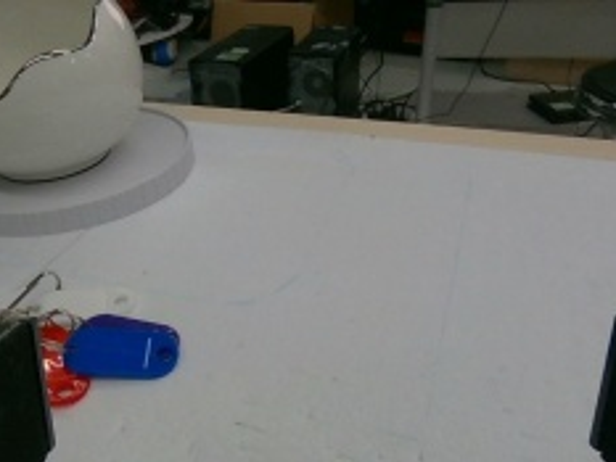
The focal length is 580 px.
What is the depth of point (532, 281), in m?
0.267
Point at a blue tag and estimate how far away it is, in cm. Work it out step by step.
Position in the image: (120, 347)
Edge pixels: (67, 343), (178, 350)
Apparent span = √((178 − 67)² + (350 − 343)²) = 111 px
Physical span ≈ 4.5 cm
Distance from the camera = focal length × physical span / apparent span = 580 × 4.5 / 111 = 23.5 cm
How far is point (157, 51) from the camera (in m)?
2.805
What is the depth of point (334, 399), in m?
0.220
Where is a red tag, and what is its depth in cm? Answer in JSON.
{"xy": [67, 386], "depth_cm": 23.0}
